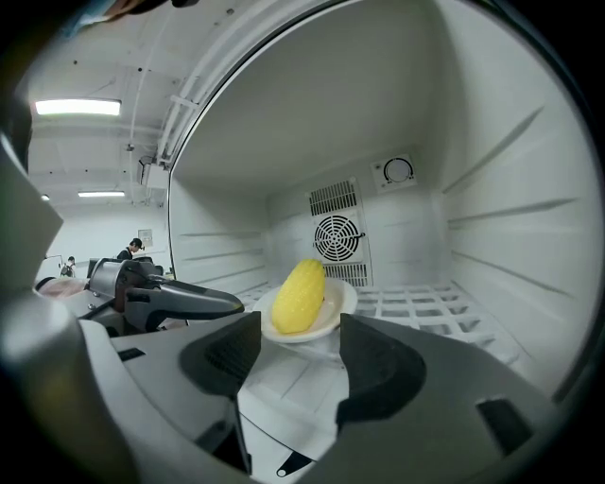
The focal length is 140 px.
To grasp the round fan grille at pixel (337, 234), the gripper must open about 3 in.
